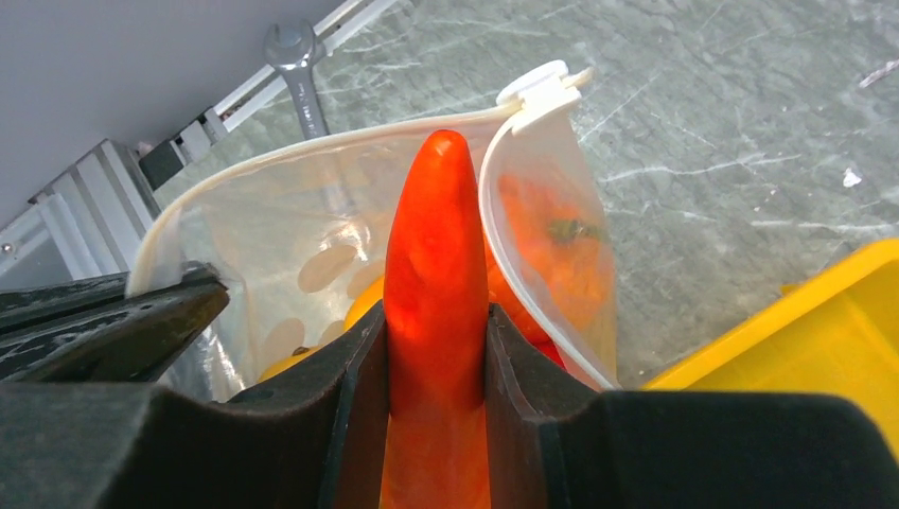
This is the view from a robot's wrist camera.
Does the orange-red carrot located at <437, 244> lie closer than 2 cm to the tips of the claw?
No.

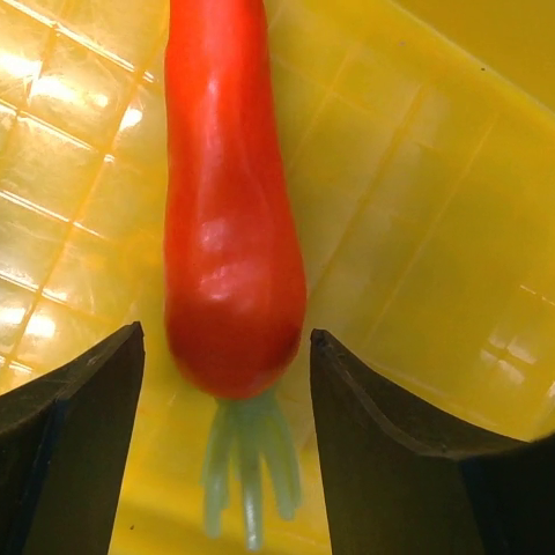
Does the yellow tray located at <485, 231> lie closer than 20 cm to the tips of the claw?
Yes.

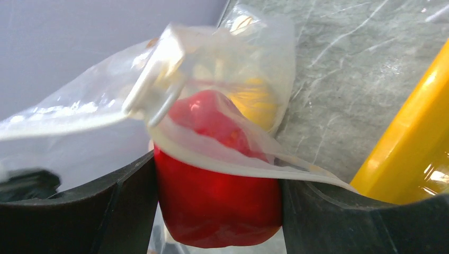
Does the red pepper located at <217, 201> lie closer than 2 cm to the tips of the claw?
No.

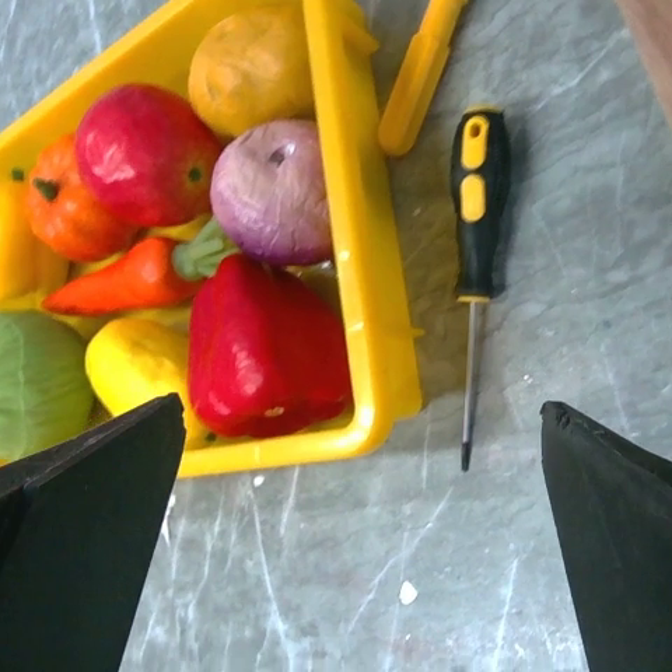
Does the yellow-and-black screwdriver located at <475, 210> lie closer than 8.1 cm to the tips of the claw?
No.

